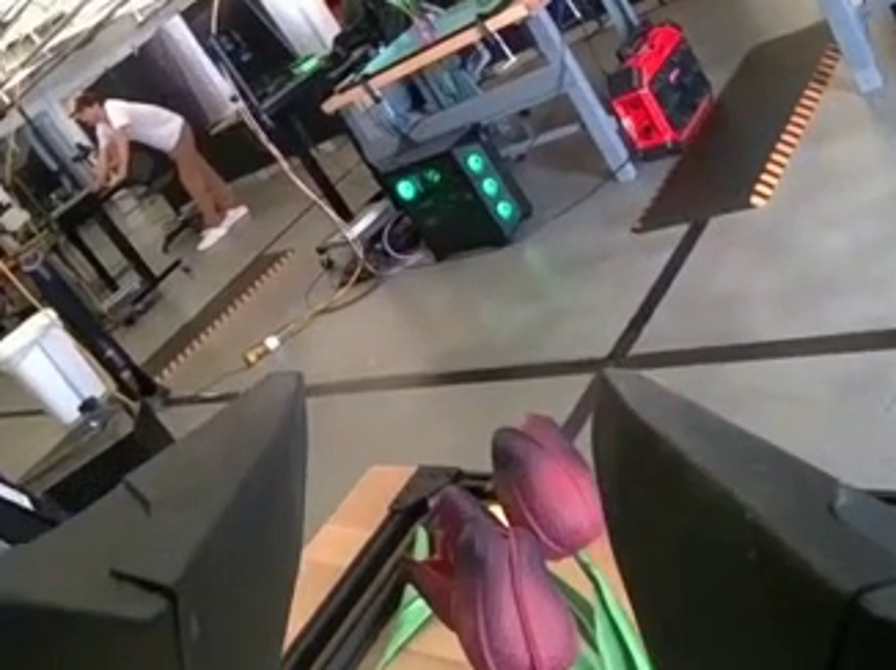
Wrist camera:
what's the in-plane offset to the maroon tulips from the tool tip's line
A: 3.3 centimeters to the left, 11.6 centimeters down
B: 3.3 centimeters to the right, 11.6 centimeters up
C: 3.3 centimeters to the right, 11.6 centimeters down
D: 3.3 centimeters to the left, 11.6 centimeters up
C
Teleop check — nudging the hand 6.8 centimeters forward, would it still be short of the maroon tulips?
A: Yes
B: No
A
